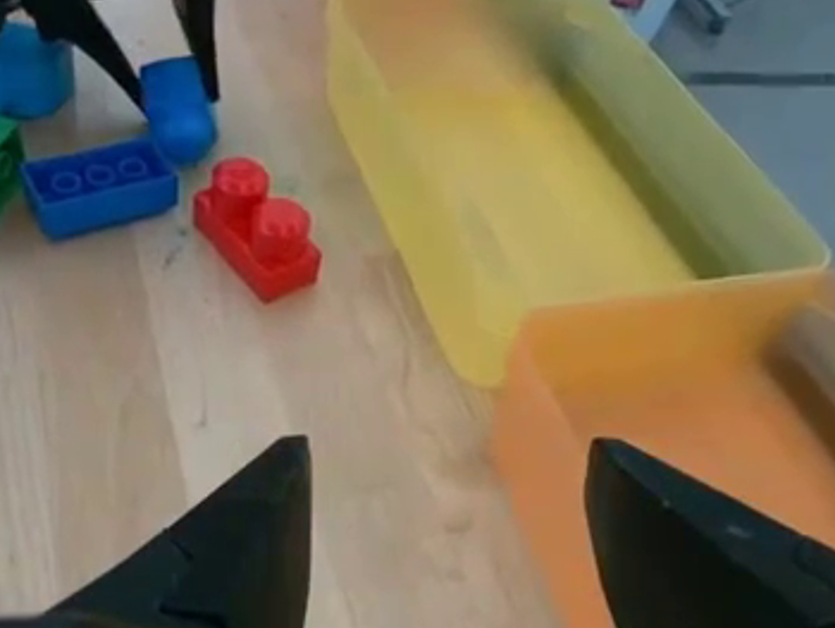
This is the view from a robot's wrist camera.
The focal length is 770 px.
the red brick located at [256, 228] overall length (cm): 6.5
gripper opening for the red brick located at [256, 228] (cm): 4.2
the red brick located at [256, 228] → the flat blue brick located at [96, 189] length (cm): 7.7
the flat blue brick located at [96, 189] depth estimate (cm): 35.1
